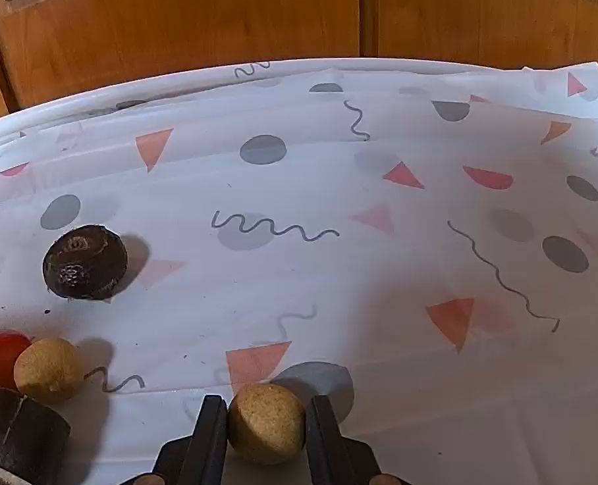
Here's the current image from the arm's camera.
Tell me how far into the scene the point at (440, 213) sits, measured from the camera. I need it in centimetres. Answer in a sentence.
I'd estimate 21.8 cm.
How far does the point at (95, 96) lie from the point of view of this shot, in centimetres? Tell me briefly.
Approximately 34.0 cm.
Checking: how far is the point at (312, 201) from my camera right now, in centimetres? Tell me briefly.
Maybe 22.6 cm.
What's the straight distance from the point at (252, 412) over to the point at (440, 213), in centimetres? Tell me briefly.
roughly 15.9 cm
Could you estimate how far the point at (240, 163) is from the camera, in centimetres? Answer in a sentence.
I'd estimate 25.4 cm.
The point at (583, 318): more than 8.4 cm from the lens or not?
Yes.
